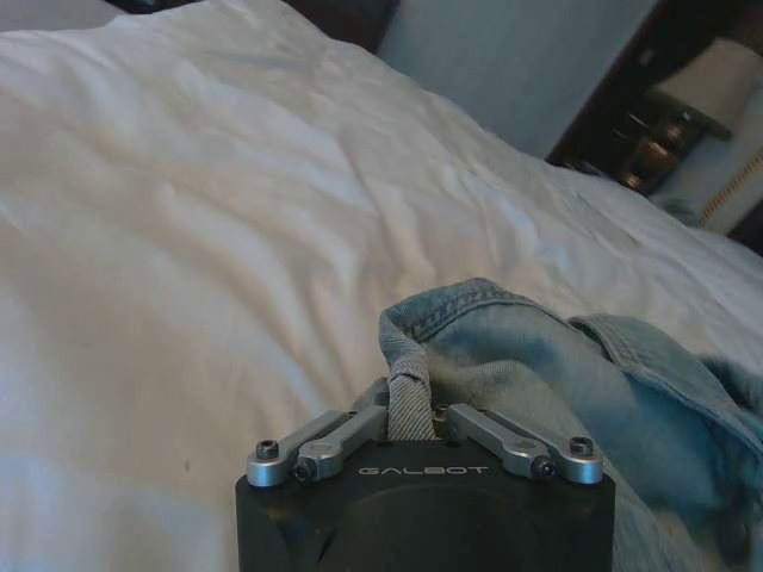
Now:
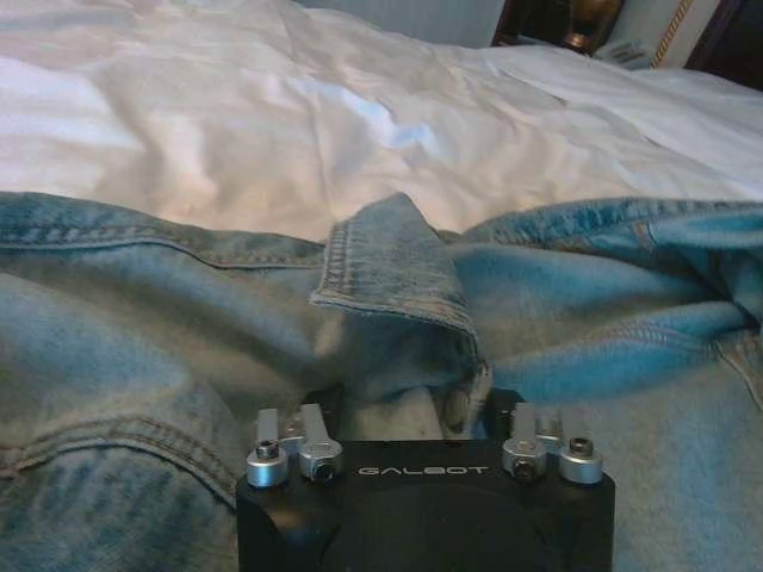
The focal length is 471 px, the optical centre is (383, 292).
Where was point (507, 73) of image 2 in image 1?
[584, 199]
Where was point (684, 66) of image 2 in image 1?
[727, 233]
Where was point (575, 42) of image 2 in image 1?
[630, 181]
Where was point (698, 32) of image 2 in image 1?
[743, 208]
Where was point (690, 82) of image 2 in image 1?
[736, 253]
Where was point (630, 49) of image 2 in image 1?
[681, 204]
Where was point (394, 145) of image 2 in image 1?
[537, 257]
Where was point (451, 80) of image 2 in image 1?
[550, 197]
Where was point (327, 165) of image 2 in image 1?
[496, 264]
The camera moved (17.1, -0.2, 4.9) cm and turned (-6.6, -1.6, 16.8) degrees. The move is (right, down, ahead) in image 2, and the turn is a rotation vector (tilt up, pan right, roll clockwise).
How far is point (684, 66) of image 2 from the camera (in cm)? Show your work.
In image 1: (727, 233)
Lens distortion: small
Corrected for the turn = (727, 233) rotated by (6.6, 1.6, -16.8) degrees = (718, 70)
Disparity in x = 718 - 684 = 34 px
Pixels from centre = 718 - 383 = 335 px
Depth = (focal length * move right - pixels from centre * move ahead) / disparity = (471 * 17.1 - 335 * 4.9) / 34 = (8054.1 - 1641.5) / 34 = 6412.6 / 34 = 188.6 cm
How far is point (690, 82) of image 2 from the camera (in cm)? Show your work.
In image 1: (736, 253)
Lens distortion: small
Corrected for the turn = (736, 253) rotated by (6.6, 1.6, -16.8) degrees = (732, 88)
Disparity in x = 732 - 690 = 42 px
Pixels from centre = 732 - 383 = 349 px
Depth = (focal length * move right - pixels from centre * move ahead) / disparity = (471 * 17.1 - 349 * 4.9) / 42 = (8054.1 - 1710.1) / 42 = 6344 / 42 = 151.0 cm
